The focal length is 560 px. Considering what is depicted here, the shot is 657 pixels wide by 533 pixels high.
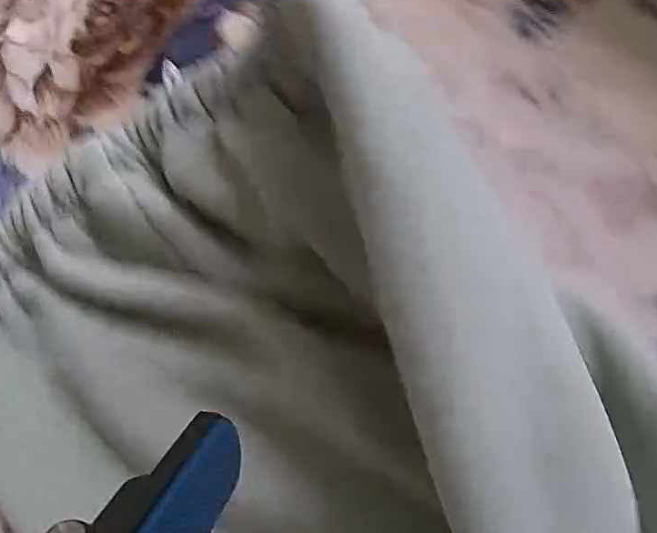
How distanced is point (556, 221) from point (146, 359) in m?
0.201

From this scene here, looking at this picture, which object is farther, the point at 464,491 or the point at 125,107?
the point at 125,107

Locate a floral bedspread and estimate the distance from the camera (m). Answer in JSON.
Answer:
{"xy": [109, 21], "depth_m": 0.281}

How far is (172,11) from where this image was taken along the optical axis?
280 mm

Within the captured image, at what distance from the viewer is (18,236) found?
23.5 centimetres

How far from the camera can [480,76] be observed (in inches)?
10.51

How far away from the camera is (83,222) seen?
0.229 m

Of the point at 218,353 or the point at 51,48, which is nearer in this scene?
the point at 218,353

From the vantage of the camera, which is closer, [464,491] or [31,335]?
[464,491]

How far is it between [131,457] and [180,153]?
12.7cm

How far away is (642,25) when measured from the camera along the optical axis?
0.894 ft

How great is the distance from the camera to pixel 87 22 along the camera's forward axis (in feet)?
0.924

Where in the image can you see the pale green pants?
[384, 366]

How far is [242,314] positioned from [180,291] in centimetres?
2.8

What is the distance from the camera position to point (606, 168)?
0.844 ft

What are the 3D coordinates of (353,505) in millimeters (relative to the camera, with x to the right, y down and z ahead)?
(6, 94, 205)

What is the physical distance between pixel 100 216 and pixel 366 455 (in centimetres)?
14.8

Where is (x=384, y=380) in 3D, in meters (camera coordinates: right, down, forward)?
(0.020, 0.043, 0.207)

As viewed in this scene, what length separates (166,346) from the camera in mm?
223
